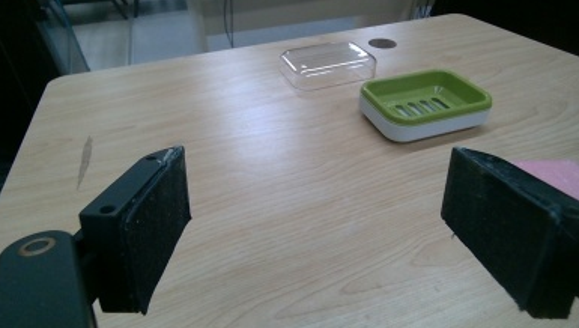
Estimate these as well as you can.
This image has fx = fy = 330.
[request] Is the surface at (42, 253) less than 10cm away from where the picture was taken? Answer yes or no.
[reply] yes
[request] How far off is the surface at (291, 230) from the surface at (235, 77)? No need to be exact.
[reply] ~30cm
[request] Which one is less deep in the scene, the surface at (281, 155) or the surface at (291, 230)?
[reply] the surface at (291, 230)
[request] How far do you reckon the surface at (424, 188) is from the surface at (281, 155)? No need to be exact.
[reply] ~14cm
[request] camera to the surface at (424, 188) distance pls
No need to be exact.
[reply] ~31cm
[request] Which one is closer to the lens, the surface at (566, 80) or the surface at (269, 259), in this image?
[reply] the surface at (269, 259)
[request] distance camera the surface at (235, 77)
No need to be exact.
[reply] ~49cm
